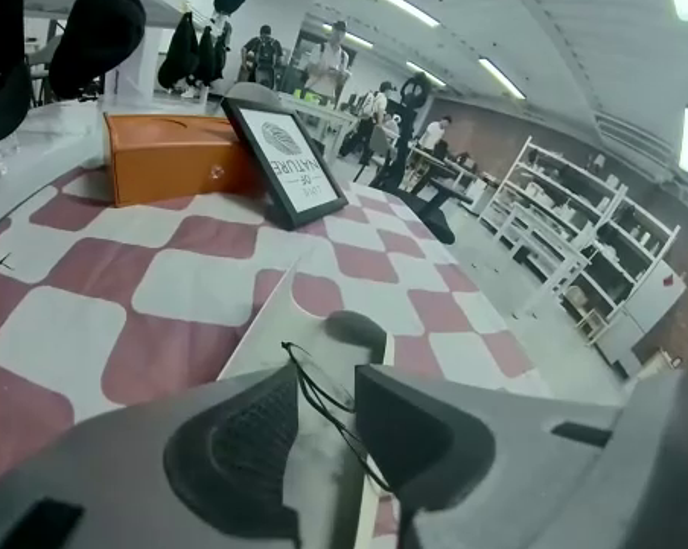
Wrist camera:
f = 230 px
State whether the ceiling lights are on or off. Switched on
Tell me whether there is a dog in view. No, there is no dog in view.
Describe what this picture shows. A gripper with dark fingertips is over a pale object with a thin black cord on a checkered tabletop, near an orange box and a black-framed sign, with people and shelves in the room behind.
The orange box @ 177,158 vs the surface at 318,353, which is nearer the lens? The surface at 318,353
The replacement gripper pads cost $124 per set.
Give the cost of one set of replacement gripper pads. $124
